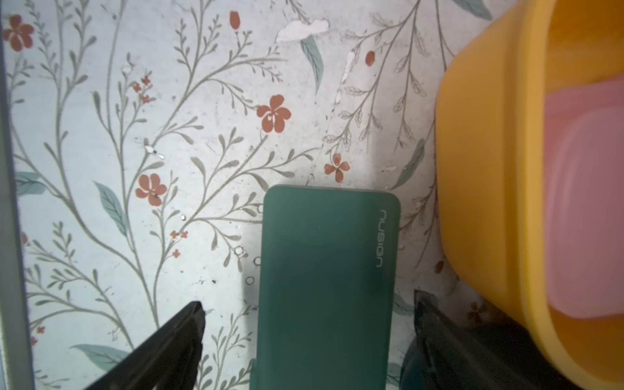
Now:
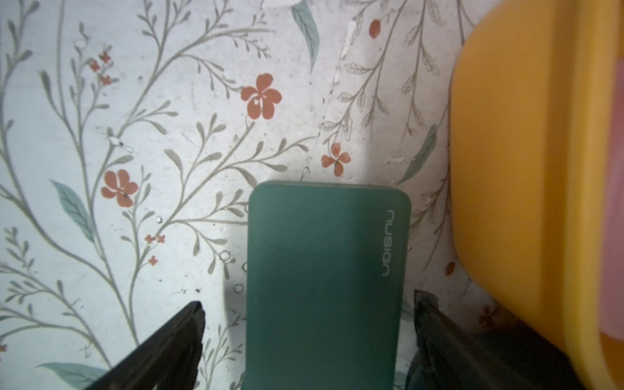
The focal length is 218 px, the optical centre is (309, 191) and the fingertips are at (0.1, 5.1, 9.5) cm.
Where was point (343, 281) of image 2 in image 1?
[343, 271]
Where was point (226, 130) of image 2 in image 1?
[243, 141]
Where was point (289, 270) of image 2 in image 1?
[297, 261]
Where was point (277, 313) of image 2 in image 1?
[286, 298]
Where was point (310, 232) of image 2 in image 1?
[315, 228]
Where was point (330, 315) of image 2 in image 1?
[331, 302]
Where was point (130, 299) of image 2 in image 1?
[155, 287]
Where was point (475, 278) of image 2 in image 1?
[461, 274]
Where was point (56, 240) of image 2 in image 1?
[94, 233]
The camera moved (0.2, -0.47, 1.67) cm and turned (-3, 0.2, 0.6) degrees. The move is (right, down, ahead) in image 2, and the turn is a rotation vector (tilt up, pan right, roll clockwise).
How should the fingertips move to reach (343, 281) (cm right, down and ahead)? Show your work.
Same point in image 1: (343, 271)
Lens distortion: small
With the camera's turn undone = (343, 271) rotated by (3, -0.2, -0.6) degrees = (342, 258)
Parallax in y = 258 - 281 = -23 px
Pixels from centre = 258 - 191 = 67 px
Depth = (focal length * move down - pixels from centre * move ahead) / parallax = (218 * (-0.47) - 67 * 1.67) / (-23) = (-102.46 - 111.89) / (-23) = -214.35 / (-23) = 9.3 cm
Right of the camera ~ 1.5 cm
Down from the camera ~ 3.6 cm
Offset = (right, down, depth) - fingertips = (1.5, 3.6, 9.3) - (0.1, 5.1, 9.5) = (1.4, -1.5, -0.2) cm
Between the fingers? maybe
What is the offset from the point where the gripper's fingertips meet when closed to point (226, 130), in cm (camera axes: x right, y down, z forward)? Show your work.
Same point in image 1: (243, 141)
Lens distortion: small
With the camera's turn undone = (243, 141) rotated by (3, -0.2, -0.6) degrees = (241, 129)
Parallax in x = 241 - 226 = 15 px
Pixels from centre = 241 - 309 = -68 px
Depth = (focal length * move right - pixels from centre * move ahead) / parallax = (218 * 0.2 - (-68) * 1.67) / 15 = (43.6 - (-113.56)) / 15 = 157.16 / 15 = 10.5 cm
Right of the camera ~ -4.0 cm
Down from the camera ~ -2.7 cm
Offset = (right, down, depth) - fingertips = (-4.0, -2.7, 10.5) - (0.1, 5.1, 9.5) = (-4.1, -7.8, 1.0) cm
Between the fingers? no
